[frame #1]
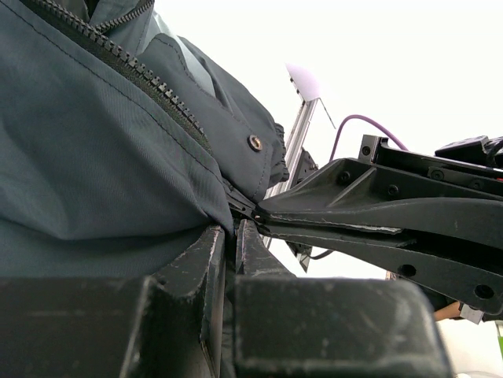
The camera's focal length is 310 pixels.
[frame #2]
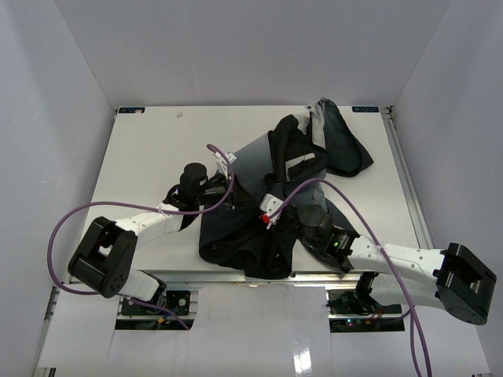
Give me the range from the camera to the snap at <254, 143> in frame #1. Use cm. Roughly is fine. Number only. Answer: 17
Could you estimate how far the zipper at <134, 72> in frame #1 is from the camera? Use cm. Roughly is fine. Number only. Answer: 12
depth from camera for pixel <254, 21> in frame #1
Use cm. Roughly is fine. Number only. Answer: 55
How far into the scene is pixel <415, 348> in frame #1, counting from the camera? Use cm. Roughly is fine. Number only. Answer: 3
